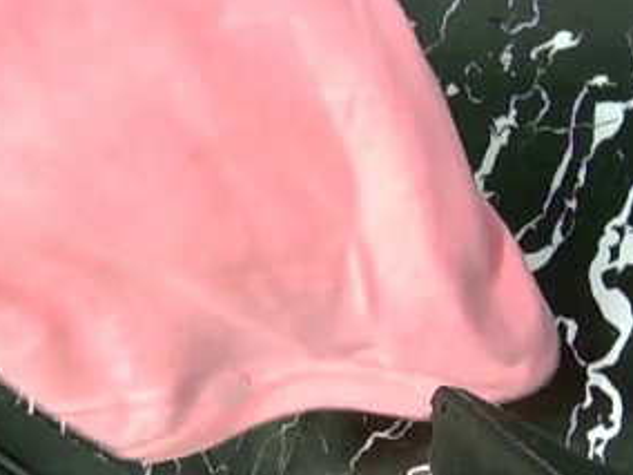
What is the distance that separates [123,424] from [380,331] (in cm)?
9.6

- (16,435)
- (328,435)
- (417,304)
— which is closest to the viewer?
(417,304)

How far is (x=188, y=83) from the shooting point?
234 millimetres

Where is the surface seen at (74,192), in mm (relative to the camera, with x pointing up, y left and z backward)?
(13, 68, -241)

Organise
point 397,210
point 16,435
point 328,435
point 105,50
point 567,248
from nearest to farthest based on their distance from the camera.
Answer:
point 105,50 → point 397,210 → point 567,248 → point 328,435 → point 16,435

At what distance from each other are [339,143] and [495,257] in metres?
0.069

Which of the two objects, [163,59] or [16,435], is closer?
[163,59]

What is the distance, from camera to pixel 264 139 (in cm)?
24.9

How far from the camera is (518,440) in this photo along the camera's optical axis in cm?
11.5

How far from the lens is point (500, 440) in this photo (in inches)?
4.56

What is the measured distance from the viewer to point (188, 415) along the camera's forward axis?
308mm

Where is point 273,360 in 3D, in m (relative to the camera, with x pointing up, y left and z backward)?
(-0.043, 0.016, -0.306)

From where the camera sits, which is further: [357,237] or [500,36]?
[500,36]

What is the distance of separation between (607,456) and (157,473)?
24.0 centimetres

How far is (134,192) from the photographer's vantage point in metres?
0.246

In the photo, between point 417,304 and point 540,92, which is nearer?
point 417,304

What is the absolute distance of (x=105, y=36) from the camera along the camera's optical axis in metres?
0.222

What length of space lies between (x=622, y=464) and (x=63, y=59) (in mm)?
277

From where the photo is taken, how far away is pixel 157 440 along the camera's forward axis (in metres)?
0.310

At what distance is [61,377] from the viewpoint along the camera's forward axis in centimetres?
28.3

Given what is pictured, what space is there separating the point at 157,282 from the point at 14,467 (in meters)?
0.337

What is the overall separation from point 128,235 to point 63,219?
0.064 ft

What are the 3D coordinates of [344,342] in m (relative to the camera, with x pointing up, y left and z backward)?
(-0.036, -0.009, -0.298)
